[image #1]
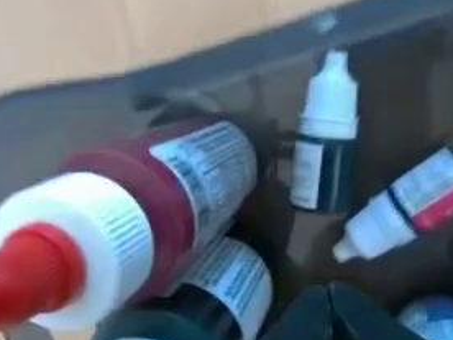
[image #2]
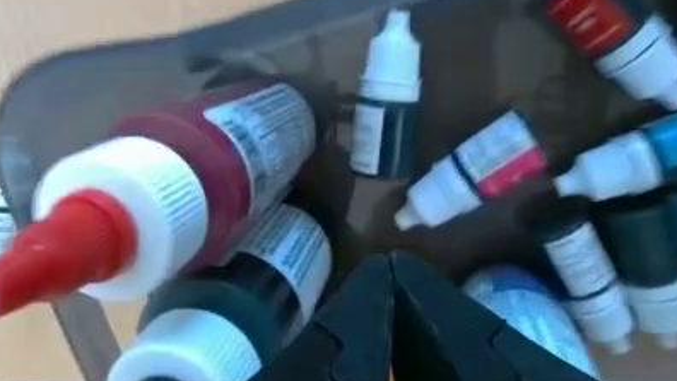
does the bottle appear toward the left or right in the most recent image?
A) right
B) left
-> B
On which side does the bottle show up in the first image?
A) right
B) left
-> B
